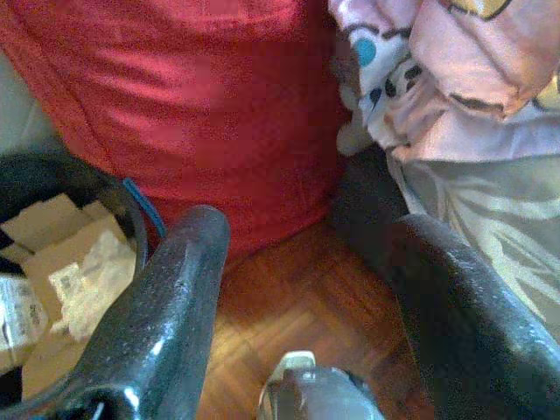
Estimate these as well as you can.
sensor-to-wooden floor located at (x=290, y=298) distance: 649 millimetres
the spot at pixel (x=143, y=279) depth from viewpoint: 66 millimetres
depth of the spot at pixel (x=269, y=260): 685 millimetres
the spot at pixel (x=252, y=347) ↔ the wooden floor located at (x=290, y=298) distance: 108 millimetres
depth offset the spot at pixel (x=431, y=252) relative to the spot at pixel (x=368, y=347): -530 millimetres
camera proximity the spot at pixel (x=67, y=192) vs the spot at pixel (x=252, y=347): the spot at pixel (x=67, y=192)
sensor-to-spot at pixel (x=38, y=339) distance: 468 millimetres
